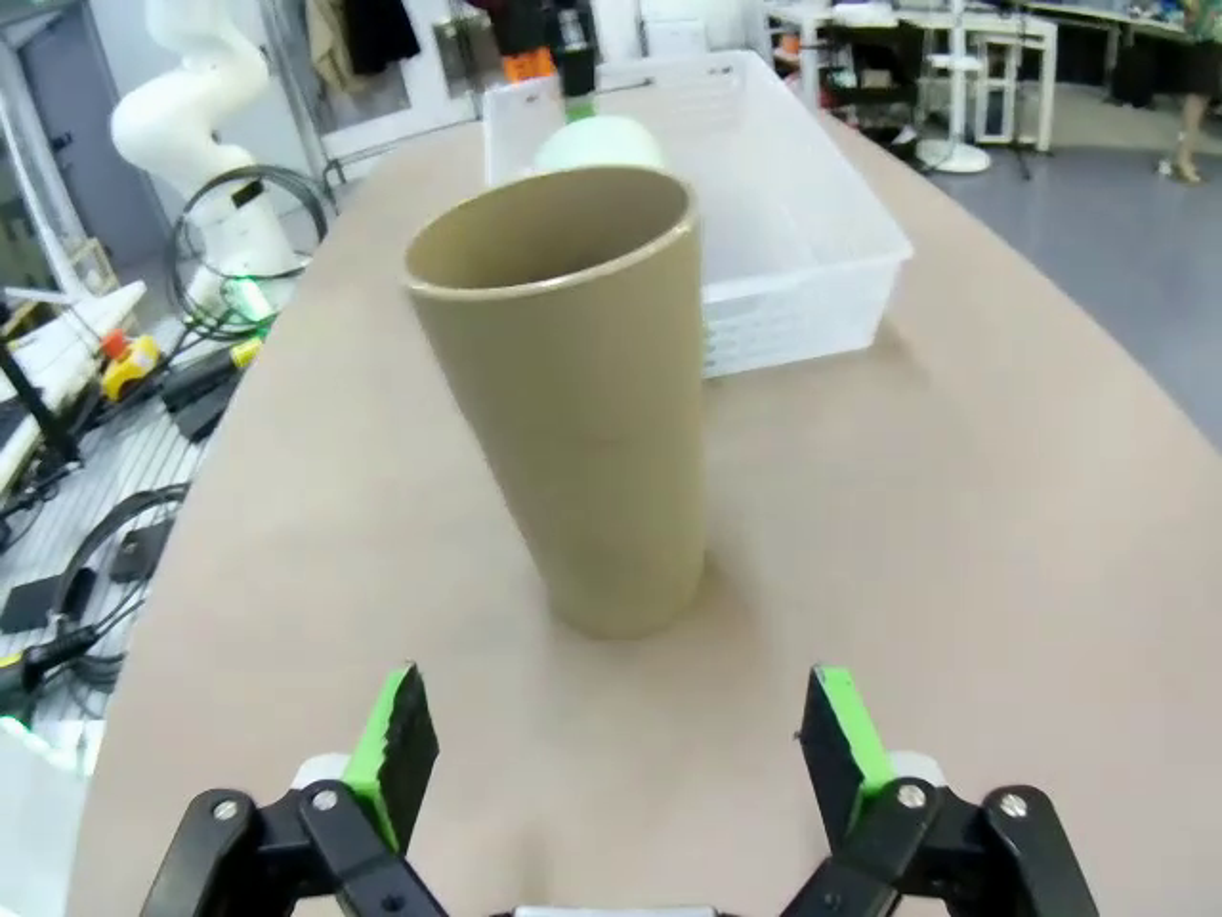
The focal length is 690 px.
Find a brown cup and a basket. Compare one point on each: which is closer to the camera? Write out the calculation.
Brown cup: at (583, 423), depth ≈ 18.0 cm
Basket: at (812, 237), depth ≈ 42.6 cm
Compare the depths: 18.0 < 42.6
Answer: brown cup
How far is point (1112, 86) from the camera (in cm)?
328.0
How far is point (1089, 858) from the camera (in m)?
0.164
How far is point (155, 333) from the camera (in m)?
0.972
